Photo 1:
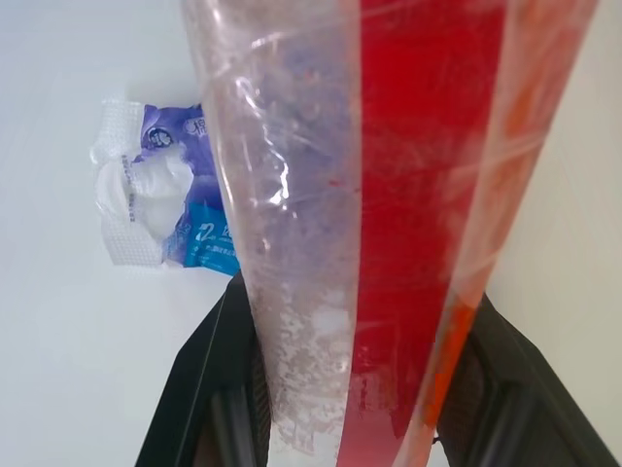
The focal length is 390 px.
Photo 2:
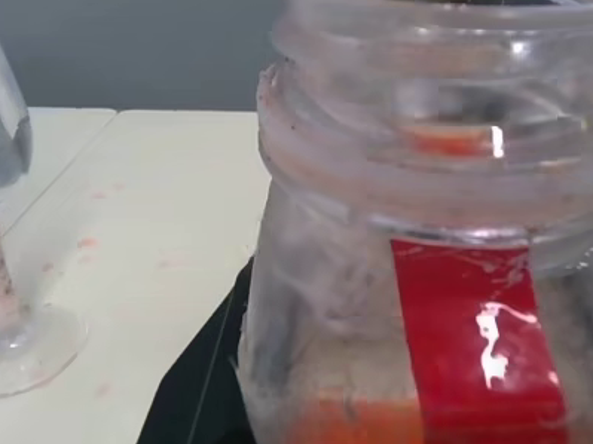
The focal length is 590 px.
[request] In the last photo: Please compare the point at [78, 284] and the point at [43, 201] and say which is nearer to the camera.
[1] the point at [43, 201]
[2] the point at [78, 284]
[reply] 2
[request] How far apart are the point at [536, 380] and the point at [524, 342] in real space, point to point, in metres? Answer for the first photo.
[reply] 0.007 m
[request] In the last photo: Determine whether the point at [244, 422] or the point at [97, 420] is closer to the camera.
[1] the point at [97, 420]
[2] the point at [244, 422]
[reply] 2
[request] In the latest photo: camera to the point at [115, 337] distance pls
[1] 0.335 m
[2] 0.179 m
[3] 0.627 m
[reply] 1
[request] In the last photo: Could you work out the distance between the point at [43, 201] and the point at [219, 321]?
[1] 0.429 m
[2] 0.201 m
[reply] 1
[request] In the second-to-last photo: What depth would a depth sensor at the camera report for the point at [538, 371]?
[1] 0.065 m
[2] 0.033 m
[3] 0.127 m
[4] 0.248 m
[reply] 1
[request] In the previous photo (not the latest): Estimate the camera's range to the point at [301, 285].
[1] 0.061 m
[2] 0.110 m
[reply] 1
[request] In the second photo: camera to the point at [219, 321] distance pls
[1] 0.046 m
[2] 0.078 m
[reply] 2
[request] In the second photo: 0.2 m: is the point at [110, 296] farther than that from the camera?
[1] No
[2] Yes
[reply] 2
